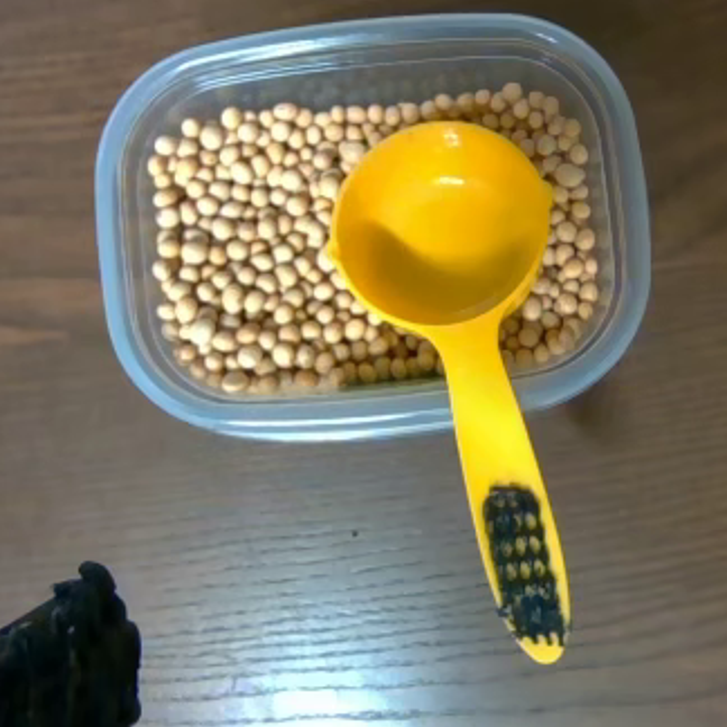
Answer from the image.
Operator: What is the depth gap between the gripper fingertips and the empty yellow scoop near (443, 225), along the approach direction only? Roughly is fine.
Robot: Around 15 centimetres forward.
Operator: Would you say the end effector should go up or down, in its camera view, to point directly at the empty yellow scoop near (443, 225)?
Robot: Up, toward the empty yellow scoop near (443, 225).
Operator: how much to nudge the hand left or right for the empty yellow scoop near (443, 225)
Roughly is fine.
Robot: About 1 centimetre left.
